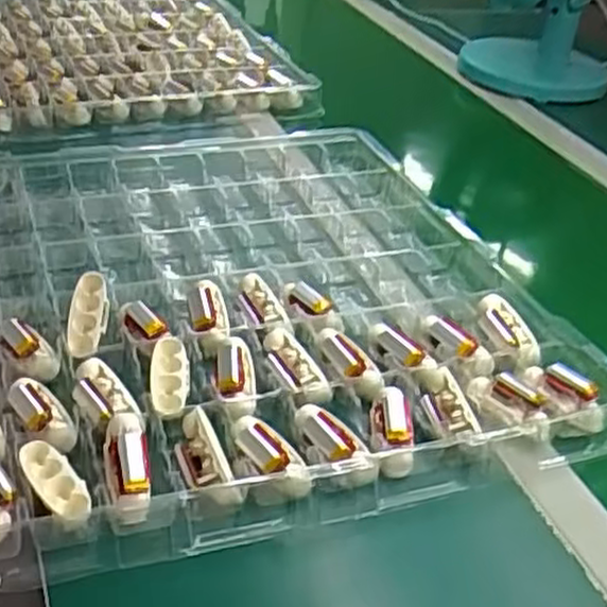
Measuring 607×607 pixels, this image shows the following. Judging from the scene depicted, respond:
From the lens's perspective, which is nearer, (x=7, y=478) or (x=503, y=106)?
(x=7, y=478)

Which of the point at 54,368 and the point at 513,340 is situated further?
the point at 513,340

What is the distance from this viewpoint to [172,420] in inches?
20.28

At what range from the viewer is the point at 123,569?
41.9 cm

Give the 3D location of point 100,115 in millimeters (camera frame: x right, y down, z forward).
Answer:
(-228, -210, 895)

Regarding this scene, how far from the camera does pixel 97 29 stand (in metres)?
1.099

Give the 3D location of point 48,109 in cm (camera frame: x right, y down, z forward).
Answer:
(-28.2, -21.3, 87.6)

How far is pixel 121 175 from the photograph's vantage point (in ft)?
2.618

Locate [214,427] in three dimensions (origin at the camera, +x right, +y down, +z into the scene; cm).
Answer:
(-5.7, 8.0, 51.0)

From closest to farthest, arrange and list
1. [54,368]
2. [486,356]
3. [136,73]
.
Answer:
[54,368], [486,356], [136,73]

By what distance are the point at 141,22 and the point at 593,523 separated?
932 mm

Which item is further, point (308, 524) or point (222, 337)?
point (222, 337)

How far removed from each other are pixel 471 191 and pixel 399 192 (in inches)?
21.16

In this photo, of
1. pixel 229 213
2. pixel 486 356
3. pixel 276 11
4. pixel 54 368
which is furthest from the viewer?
pixel 276 11

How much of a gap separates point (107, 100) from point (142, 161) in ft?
0.466

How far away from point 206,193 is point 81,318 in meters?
0.234

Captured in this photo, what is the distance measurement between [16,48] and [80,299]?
1.899 feet

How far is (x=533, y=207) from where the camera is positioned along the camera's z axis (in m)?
1.323

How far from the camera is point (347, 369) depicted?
1.811 ft

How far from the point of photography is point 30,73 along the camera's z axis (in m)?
0.946

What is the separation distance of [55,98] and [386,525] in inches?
25.01

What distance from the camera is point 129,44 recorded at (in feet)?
3.507

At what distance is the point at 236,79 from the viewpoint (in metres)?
0.991
